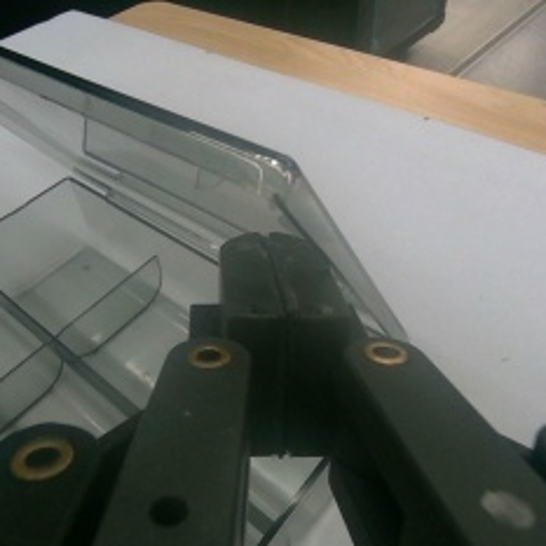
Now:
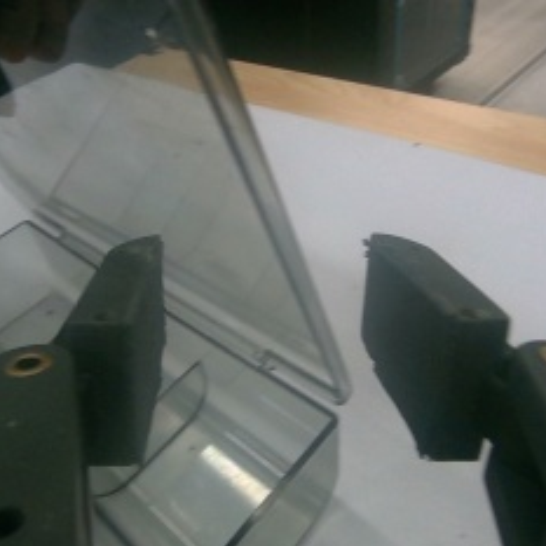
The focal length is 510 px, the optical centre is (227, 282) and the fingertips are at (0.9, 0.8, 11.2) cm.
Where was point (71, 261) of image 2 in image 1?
[119, 218]
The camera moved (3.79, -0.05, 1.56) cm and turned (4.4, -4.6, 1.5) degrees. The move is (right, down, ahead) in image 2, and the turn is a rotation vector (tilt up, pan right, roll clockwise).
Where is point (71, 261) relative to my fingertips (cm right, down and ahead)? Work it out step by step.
Match in image 1: (119, 218)
Lens distortion: small
Without the rotation = (119, 218) rotated by (-4.4, 4.6, -1.5) degrees = (161, 260)
Parallax in x = 161 - 71 = 90 px
Pixels from centre = 161 - 227 = -66 px
Depth = (focal length * move right - pixels from centre * move ahead) / parallax = (510 * 3.79 - (-66) * 1.56) / 90 = (1932.9 - (-102.96)) / 90 = 2035.86 / 90 = 22.6 cm
Right of the camera = (x - centre x) * depth / focal length = (71 - 227) * 22.6 / 510 = -6.9 cm
Down from the camera = (y - centre y) * depth / focal length = (261 - 282) * 22.6 / 510 = -0.9 cm
Offset = (right, down, depth) - fingertips = (-6.9, -0.9, 22.6) - (0.9, 0.8, 11.2) = (-7.8, -1.7, 11.4) cm
If I closed now, would that point be between the fingertips? no
